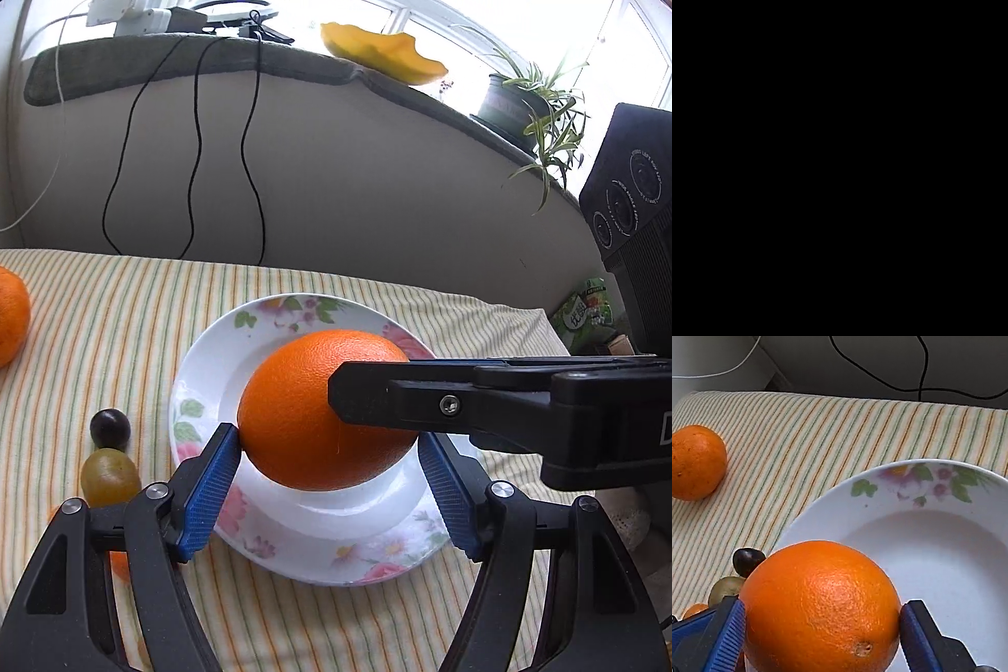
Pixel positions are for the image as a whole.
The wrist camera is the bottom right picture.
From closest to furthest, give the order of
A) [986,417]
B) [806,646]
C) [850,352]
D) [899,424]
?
[806,646]
[986,417]
[899,424]
[850,352]

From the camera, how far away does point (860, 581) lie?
11.5 cm

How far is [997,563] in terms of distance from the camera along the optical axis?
16.0 centimetres

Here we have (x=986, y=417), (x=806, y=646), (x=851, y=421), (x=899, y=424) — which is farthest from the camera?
(x=851, y=421)

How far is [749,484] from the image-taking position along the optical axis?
0.291 metres

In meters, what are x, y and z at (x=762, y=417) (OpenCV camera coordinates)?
(-0.077, -0.087, 0.331)

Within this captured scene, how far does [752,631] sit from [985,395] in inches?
16.61

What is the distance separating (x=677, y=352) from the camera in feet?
1.456

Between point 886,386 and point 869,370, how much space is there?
0.037 meters

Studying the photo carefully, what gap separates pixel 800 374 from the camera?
559 millimetres

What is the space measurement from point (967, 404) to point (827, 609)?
416mm

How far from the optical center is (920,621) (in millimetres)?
104

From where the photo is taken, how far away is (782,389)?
0.608 metres

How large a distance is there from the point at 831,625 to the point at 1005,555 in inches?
3.97

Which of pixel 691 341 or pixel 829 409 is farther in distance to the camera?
pixel 691 341

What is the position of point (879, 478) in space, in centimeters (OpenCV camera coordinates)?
(2.3, -1.5, 19.7)

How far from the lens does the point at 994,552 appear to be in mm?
163

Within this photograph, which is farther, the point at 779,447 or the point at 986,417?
the point at 779,447

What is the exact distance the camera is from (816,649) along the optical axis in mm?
103

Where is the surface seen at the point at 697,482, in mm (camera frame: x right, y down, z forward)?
(-126, -20, 287)

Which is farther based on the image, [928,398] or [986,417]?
[928,398]

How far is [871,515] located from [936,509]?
0.038 m

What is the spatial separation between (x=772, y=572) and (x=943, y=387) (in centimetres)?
39.4
